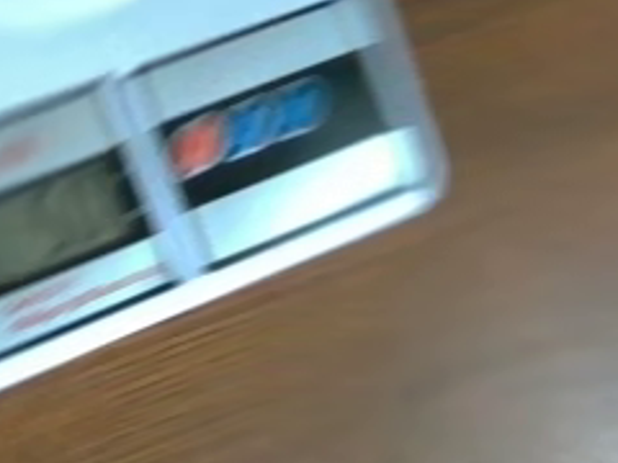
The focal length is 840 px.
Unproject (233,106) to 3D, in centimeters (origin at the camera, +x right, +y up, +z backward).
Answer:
(-2.0, 3.3, -22.2)

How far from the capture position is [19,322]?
196 mm

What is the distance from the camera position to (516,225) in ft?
0.889

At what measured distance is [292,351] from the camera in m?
0.239

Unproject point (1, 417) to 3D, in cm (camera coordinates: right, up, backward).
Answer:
(-7.9, -4.9, -20.6)

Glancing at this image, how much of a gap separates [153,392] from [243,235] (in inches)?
1.92

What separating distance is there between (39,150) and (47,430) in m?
0.074

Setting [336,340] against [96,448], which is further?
[336,340]

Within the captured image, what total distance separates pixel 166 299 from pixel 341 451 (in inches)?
2.68

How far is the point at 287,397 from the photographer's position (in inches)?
9.29

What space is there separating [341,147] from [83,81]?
0.072m

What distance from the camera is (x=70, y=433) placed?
0.212 meters

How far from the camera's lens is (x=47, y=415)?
0.211 m

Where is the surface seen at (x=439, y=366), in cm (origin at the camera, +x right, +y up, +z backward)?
(3.6, -3.9, -25.4)

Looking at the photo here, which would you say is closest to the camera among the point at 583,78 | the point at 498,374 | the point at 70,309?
the point at 70,309

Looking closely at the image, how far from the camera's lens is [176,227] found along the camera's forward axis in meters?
0.214

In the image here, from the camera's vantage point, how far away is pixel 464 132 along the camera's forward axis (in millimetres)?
270

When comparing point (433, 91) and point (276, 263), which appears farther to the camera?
point (433, 91)

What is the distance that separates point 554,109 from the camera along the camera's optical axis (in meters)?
0.283

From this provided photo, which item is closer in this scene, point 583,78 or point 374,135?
point 374,135

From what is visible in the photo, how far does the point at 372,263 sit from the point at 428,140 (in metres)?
0.042

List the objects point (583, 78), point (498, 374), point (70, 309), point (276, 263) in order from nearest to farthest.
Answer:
1. point (70, 309)
2. point (276, 263)
3. point (498, 374)
4. point (583, 78)

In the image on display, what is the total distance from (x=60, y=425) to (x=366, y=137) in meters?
0.113
